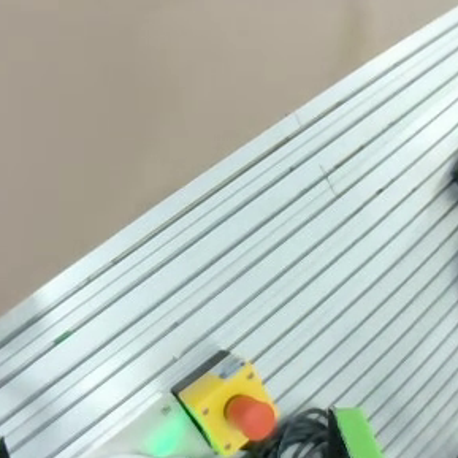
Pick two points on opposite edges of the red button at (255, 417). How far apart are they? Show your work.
Physical size ≈ 5.1 cm
Edge pixels: (232, 397), (271, 432)
Size in the image = √((271 − 232)² + (432 − 397)²) = 52 px
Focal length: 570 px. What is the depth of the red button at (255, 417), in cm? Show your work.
Depth = focal length × physical size / size in the image = 570 × 5.1 / 52 = 55.9 cm
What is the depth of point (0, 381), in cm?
52.5
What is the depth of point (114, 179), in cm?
40.4
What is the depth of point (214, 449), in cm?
56.6
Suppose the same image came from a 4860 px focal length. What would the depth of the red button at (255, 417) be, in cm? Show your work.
Depth = focal length × physical size / size in the image = 4860 × 5.1 / 52 = 476.7 cm
